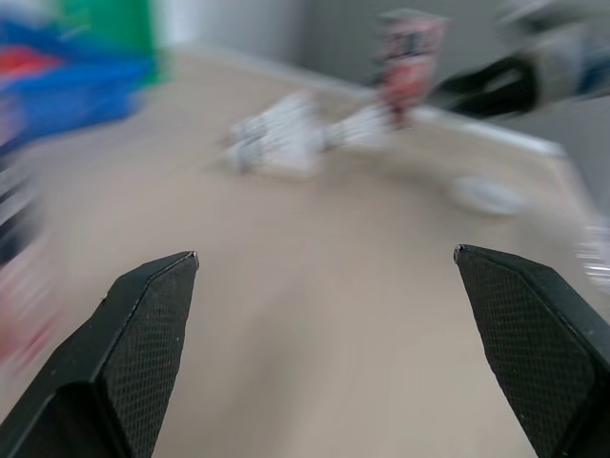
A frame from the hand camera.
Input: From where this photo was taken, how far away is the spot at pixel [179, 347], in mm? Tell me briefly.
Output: The depth of the spot at pixel [179, 347] is 86 mm.
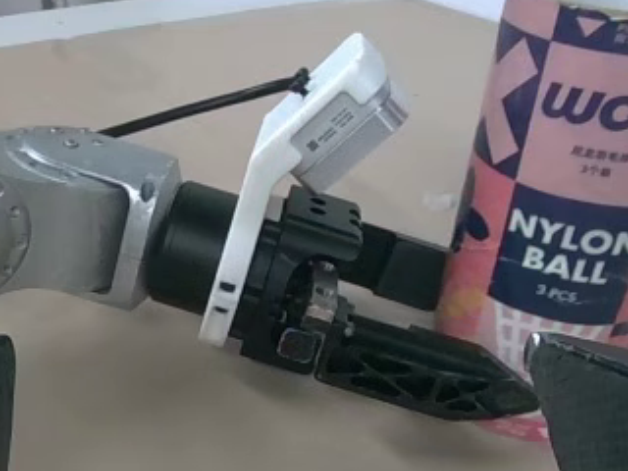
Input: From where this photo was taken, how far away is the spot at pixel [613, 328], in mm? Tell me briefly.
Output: The depth of the spot at pixel [613, 328] is 273 mm.
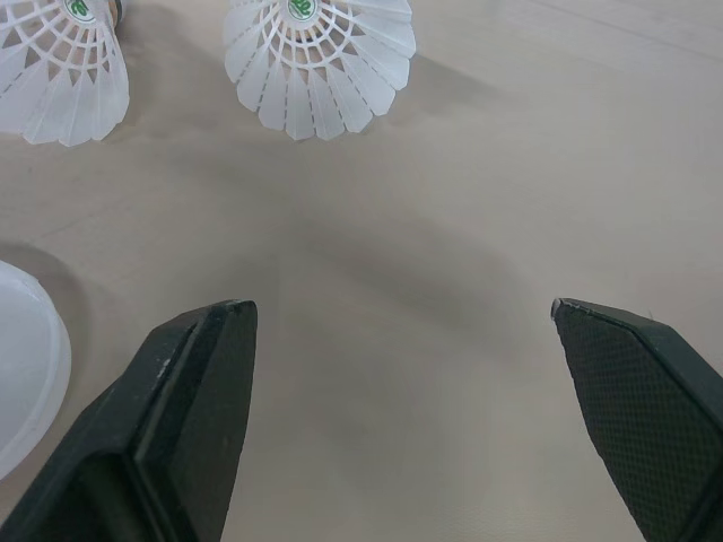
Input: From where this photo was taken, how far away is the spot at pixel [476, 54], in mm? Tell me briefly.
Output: The depth of the spot at pixel [476, 54] is 195 mm.
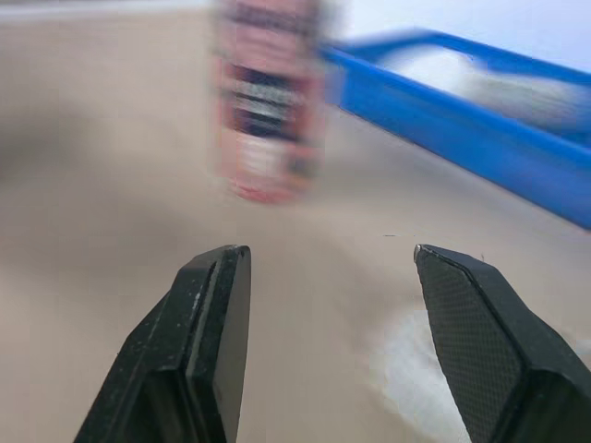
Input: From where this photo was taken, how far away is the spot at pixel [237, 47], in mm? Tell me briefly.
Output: The depth of the spot at pixel [237, 47] is 213 mm.
